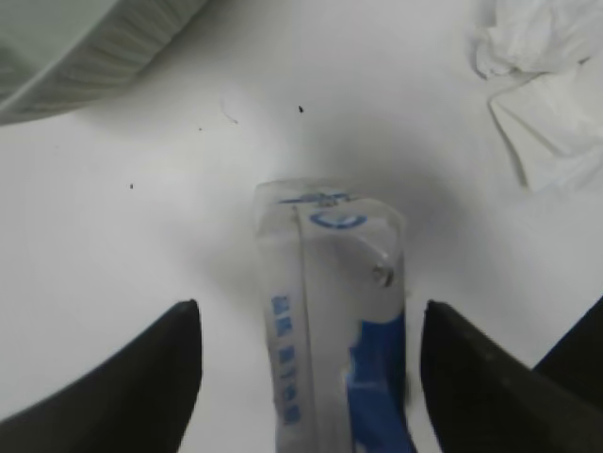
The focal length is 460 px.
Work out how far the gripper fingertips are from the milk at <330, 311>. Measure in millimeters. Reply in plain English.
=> Straight-line range from the fingertips to the milk at <330, 311>: 16 millimeters.
